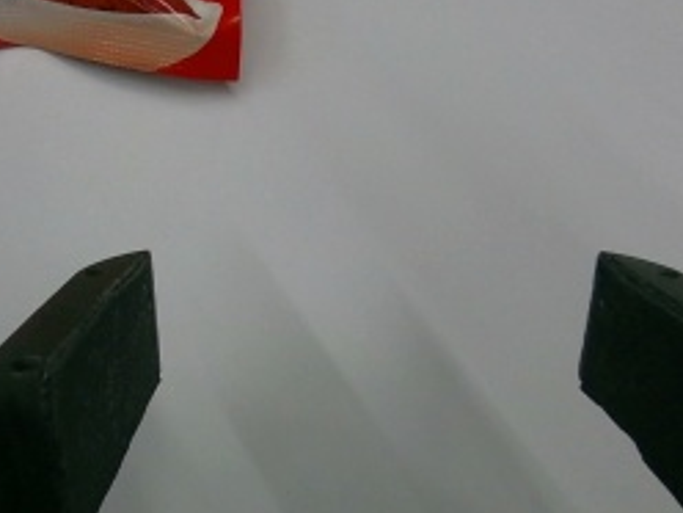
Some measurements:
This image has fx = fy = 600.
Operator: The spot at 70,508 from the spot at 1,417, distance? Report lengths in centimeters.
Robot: 1.3 centimeters
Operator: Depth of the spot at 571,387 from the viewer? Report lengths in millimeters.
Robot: 137 millimeters
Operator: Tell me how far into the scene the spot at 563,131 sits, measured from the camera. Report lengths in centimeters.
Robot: 17.3 centimeters
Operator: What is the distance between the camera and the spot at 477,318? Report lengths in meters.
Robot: 0.141 meters
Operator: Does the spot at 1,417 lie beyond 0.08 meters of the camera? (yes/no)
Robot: No
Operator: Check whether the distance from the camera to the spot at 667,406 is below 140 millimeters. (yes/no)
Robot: Yes
